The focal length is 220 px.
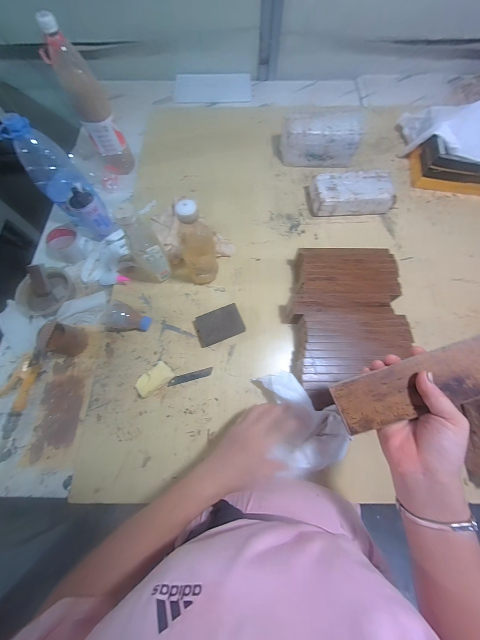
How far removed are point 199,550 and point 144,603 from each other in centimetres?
5.9

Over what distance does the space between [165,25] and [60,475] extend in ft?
4.810

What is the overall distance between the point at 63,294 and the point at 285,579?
65.2cm

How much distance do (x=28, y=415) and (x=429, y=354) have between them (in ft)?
2.404

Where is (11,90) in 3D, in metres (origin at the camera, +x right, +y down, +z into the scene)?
(-0.905, -0.907, 0.889)

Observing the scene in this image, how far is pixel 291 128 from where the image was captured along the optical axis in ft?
2.045

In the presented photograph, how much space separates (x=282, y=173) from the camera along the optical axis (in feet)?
2.287

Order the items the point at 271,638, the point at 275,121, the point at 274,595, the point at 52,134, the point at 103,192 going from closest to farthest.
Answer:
the point at 271,638 < the point at 274,595 < the point at 103,192 < the point at 275,121 < the point at 52,134

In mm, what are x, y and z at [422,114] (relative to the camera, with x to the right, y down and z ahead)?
(547, -615, 673)

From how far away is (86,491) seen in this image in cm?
41.8

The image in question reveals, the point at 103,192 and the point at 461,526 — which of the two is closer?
the point at 461,526

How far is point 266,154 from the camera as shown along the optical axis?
0.724m

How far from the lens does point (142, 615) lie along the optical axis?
18.0 centimetres

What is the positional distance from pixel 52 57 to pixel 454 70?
140.1 cm

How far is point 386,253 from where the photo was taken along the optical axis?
0.531 metres

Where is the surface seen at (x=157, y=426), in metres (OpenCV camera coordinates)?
(-0.170, 0.218, 0.460)

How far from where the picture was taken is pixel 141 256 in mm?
477

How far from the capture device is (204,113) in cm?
87.8

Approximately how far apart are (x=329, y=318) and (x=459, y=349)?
0.759 feet

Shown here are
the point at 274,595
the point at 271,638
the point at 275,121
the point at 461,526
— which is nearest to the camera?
the point at 271,638

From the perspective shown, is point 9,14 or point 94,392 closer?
point 94,392

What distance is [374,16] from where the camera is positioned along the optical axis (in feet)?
3.256

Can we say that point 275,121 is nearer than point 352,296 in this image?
No
